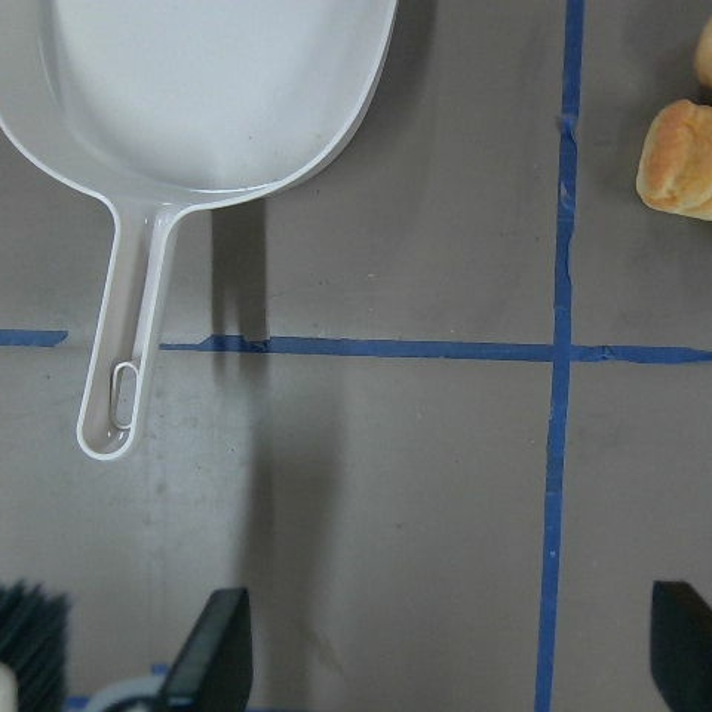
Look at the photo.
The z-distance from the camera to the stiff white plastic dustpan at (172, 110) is 13.5 inches.
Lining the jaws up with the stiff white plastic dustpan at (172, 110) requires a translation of 4.8 inches left and 6.2 inches up.
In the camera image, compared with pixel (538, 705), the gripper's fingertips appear higher.
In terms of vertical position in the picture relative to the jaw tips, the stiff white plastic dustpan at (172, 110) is further up.
